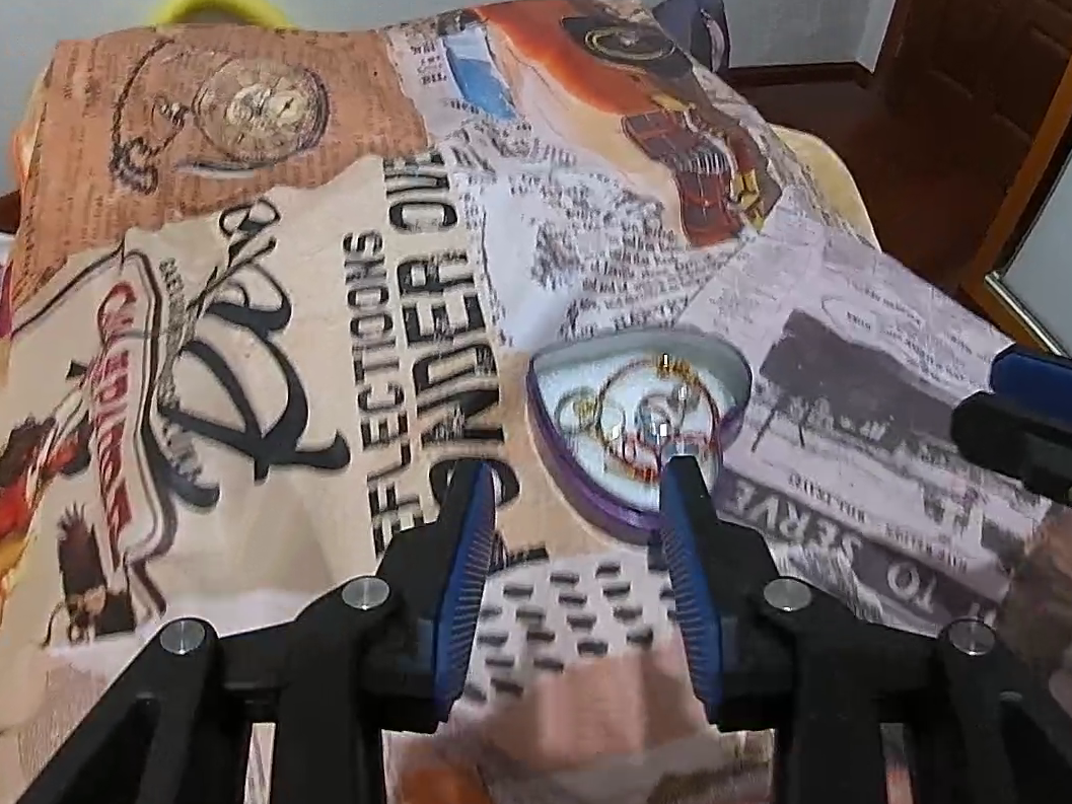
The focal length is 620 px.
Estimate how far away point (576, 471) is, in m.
0.245
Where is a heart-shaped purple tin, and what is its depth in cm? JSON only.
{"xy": [545, 423], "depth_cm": 26.0}
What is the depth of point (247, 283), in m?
0.306
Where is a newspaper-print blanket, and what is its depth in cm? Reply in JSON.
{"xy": [375, 294], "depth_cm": 32.3}
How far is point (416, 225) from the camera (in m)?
0.354
